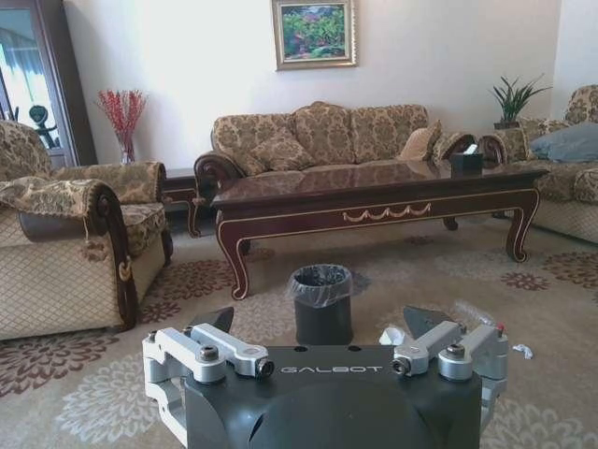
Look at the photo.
In three-dimensional space, how far apart are the bin @ (323, 304) and the surface at (257, 83)? Report lengths in meters. My estimate is 2.83 m.
Depth reading at the bin @ (323, 304)? Report lengths in meters. It's 1.30 m away.
Depth to the surface at (25, 316), please. Report lengths in meters. Maybe 1.48 m.
Which lies at a shorter distance from the camera: the surface at (377, 332) or the surface at (257, 83)? The surface at (377, 332), by the look of it.
Which is farther from the spot the photo was taken from, the surface at (448, 54) or the surface at (386, 252)? The surface at (448, 54) sits farther back.
Based on this photo, what's the distance between the surface at (377, 332) and the surface at (502, 96)? Report lengths in meters. ~3.33 m
How much is the distance from the surface at (25, 316) to the surface at (386, 252)? Report lengths in meters. Best guess: 1.88 m.
For the log: distance between the surface at (448, 54) and the surface at (325, 17)? Report lengths in meters. Estimated: 1.30 m.
